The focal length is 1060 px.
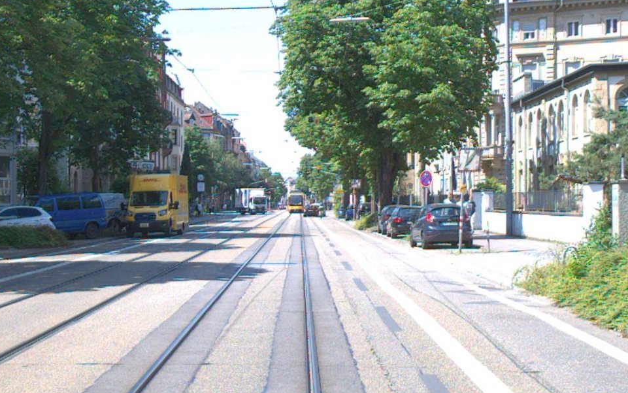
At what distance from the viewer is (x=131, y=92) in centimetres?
5770

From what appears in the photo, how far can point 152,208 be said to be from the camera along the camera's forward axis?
47701mm

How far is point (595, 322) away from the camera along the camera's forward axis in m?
14.2

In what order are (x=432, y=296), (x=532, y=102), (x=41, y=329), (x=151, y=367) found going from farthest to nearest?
1. (x=532, y=102)
2. (x=432, y=296)
3. (x=41, y=329)
4. (x=151, y=367)

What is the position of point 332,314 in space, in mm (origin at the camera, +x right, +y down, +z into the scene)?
(251, 1524, 14255)

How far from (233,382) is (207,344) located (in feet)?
7.87

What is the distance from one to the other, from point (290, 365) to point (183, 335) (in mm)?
2583

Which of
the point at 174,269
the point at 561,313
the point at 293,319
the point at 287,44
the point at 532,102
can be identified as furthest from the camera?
the point at 532,102

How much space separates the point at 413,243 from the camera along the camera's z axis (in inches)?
1484

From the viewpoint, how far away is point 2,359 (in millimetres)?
10399

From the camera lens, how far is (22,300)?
648 inches

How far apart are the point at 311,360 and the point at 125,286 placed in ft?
31.0

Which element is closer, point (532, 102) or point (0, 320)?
point (0, 320)

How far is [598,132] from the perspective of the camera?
53.3 meters

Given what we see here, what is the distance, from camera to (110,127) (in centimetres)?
5726

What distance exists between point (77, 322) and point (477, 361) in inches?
213

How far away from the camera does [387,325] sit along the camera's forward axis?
512 inches

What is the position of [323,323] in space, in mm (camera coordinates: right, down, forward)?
(111, 1506, 13131)

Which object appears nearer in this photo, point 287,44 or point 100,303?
point 100,303

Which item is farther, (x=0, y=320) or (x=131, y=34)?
(x=131, y=34)

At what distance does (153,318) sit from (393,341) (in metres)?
3.63

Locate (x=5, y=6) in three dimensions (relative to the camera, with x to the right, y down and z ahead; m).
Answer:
(-9.81, -5.77, 33.68)

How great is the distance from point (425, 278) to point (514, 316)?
7449mm
